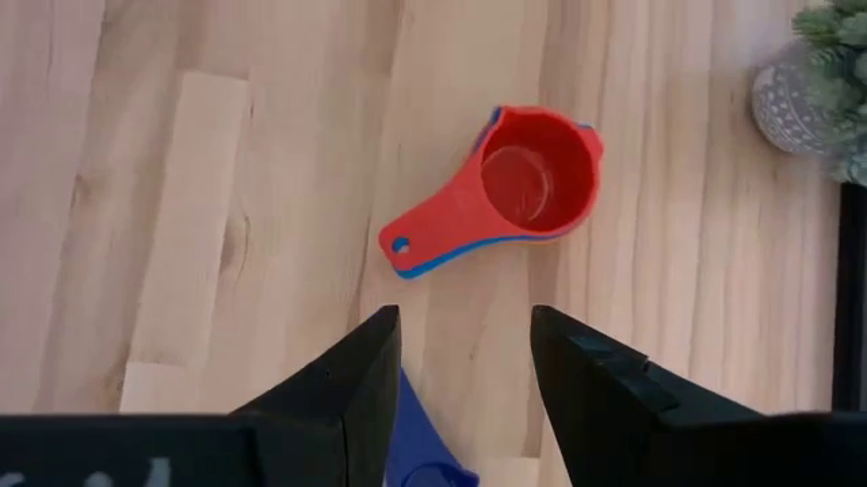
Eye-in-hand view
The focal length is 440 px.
> Which thirds line would the green spiky plant @ (829, 25) have to cross the centre of the frame to reach: right or left?
left
> A graduated filter darkens the photo progressively toward its top edge. Which of the green spiky plant @ (829, 25) or the red cup @ (519, 195) gets darkened more?
the green spiky plant
> Starting from the centre of the picture, which direction leads toward the green spiky plant @ (829, 25), right or left?
right
> Ranking the objects by how close they appear to the image's bottom edge, closest first, does the green spiky plant @ (829, 25) rank above the red cup @ (519, 195)?
no
